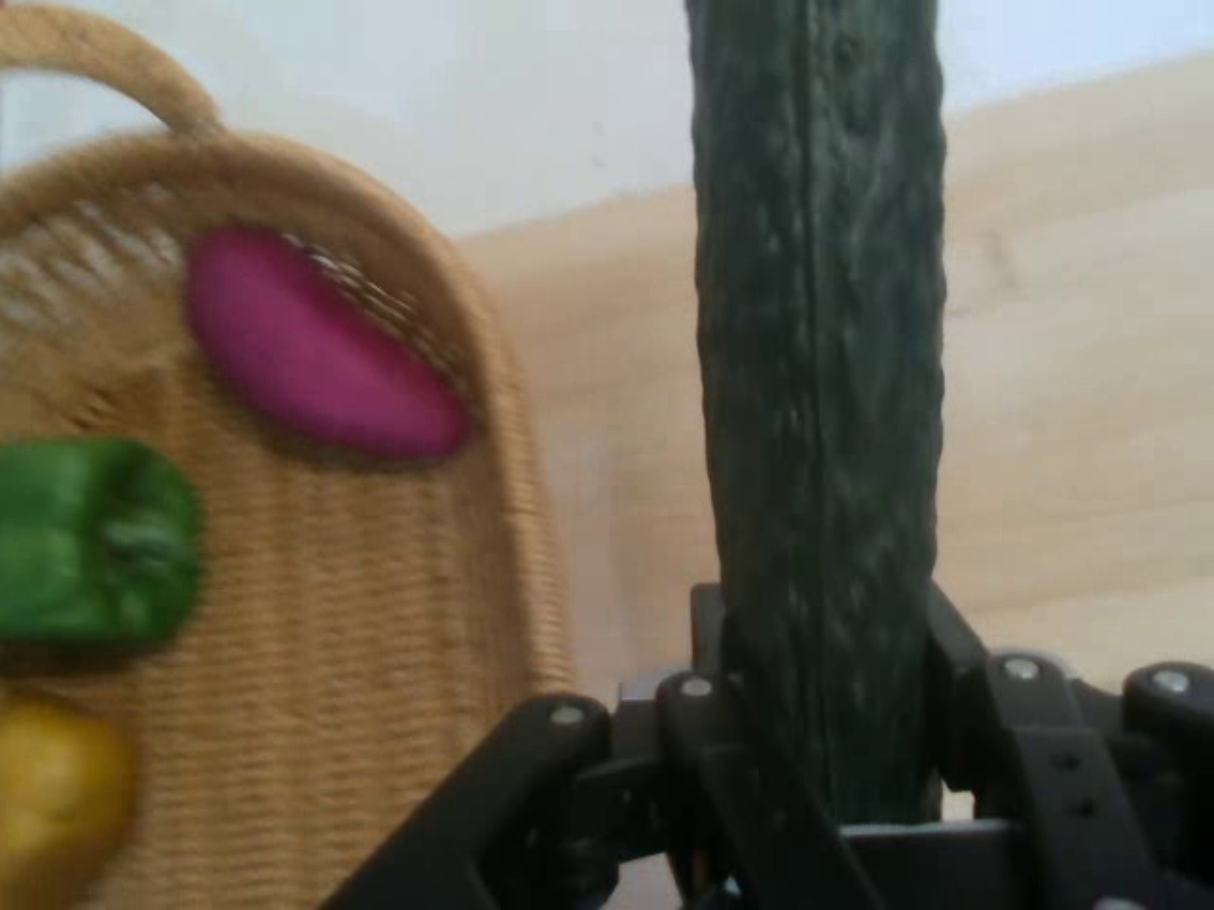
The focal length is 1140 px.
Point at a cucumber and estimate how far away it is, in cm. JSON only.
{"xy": [818, 380], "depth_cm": 13.9}
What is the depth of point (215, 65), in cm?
44.9
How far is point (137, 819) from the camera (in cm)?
36.6
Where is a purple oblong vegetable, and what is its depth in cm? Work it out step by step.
Position in the image: (317, 353)
Edges: (192, 248), (420, 460)
Size in the image = √((420 - 192)² + (460 - 248)²) = 311 px
Real size ≈ 10.6 cm
Distance from the camera = focal length · real size / size in the image = 1140 · 10.6 / 311 = 38.9 cm
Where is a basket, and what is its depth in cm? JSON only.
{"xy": [380, 626], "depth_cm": 37.5}
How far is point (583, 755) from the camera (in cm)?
12.9
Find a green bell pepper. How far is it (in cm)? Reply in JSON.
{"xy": [90, 537], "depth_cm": 34.2}
